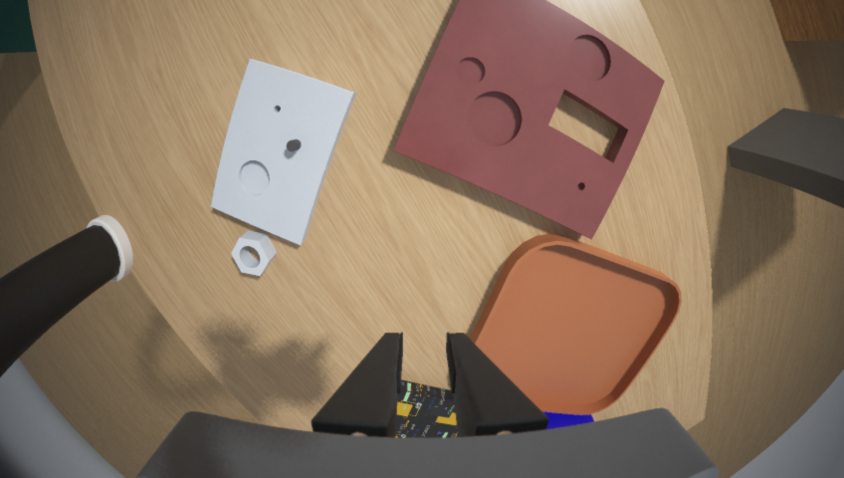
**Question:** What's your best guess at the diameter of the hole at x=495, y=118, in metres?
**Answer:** 0.05

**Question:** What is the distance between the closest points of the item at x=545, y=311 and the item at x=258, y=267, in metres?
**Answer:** 0.23

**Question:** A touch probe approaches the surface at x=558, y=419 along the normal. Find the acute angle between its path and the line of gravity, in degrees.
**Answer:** 90

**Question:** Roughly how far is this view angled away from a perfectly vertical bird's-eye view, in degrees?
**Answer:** 21

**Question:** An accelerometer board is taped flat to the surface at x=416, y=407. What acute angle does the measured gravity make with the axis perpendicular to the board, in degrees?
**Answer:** 0

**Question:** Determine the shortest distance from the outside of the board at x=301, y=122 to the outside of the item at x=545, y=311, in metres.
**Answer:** 0.19

